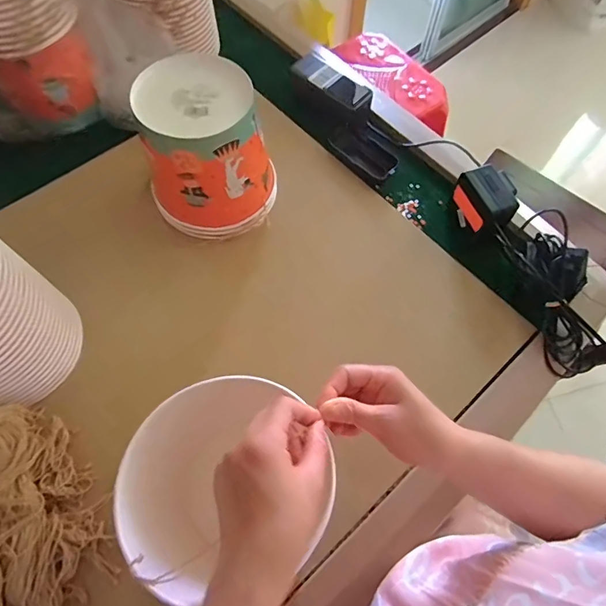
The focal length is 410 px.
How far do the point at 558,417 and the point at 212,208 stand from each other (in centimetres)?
117.4

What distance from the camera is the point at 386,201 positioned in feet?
1.934

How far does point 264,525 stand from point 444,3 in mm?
2217

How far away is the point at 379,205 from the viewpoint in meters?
0.588

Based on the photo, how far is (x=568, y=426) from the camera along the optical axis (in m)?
1.163

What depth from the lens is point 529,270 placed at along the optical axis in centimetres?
50.5

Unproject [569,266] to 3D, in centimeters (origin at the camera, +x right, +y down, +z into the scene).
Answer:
(31.7, -4.2, 48.2)

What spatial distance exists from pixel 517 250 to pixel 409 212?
0.155 metres

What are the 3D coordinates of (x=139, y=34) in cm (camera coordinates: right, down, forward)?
(-23.7, -38.9, 63.4)

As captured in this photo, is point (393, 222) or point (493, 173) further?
point (393, 222)

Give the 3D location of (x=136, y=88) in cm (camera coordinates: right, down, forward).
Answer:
(-17.3, -22.4, 45.4)

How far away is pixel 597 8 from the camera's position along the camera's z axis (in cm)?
212.1

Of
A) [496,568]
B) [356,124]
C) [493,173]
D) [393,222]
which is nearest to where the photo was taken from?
[496,568]

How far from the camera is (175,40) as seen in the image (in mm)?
653

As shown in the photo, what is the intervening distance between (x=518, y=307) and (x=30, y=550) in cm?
59.1

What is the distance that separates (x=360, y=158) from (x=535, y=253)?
27.7 cm

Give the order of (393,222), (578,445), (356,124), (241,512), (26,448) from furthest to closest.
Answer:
(578,445) → (356,124) → (393,222) → (26,448) → (241,512)

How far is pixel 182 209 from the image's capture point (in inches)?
20.97

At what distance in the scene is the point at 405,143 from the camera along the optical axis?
0.640 m

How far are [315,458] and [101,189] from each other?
1.714 ft

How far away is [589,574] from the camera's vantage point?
0.265m

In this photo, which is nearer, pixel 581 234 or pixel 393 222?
pixel 393 222

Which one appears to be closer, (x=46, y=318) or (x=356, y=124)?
(x=46, y=318)
